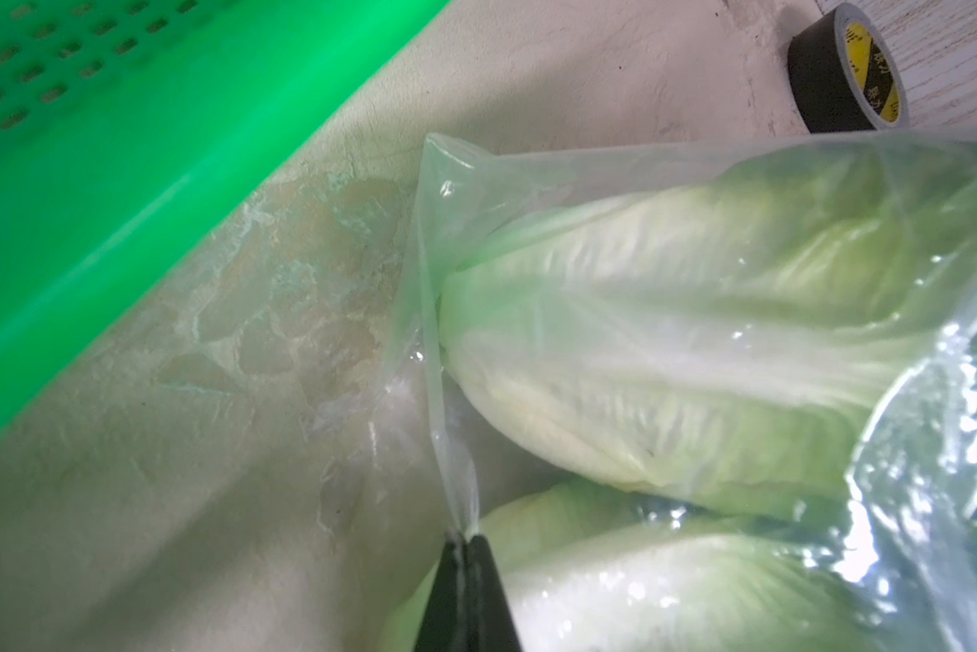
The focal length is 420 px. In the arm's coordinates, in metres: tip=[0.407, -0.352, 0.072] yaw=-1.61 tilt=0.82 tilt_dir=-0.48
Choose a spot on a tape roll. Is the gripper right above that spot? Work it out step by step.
Tape roll: pixel (847, 87)
Where the gripper would land: (409, 517)
Error right in the picture ≈ 0.302 m
Error up in the picture ≈ 0.241 m
Picture right, in the arm's axes = (cos(yaw), sin(yaw)) = (cos(-1.61), sin(-1.61)) = (-0.039, -0.999)
Picture up, in the arm's axes = (-sin(yaw), cos(yaw)) = (0.999, -0.039)
Move = error right · picture right + error up · picture up = 0.302 · (-0.039, -0.999) + 0.241 · (0.999, -0.039) = (0.229, -0.311) m
Goal = tip + move = (0.407, -0.352) + (0.229, -0.311) = (0.636, -0.663) m
Distance to move = √(0.229² + (-0.311)²) = 0.386 m
Lined up (within 0.02 m)? 0.386 ≥ 0.02, so no
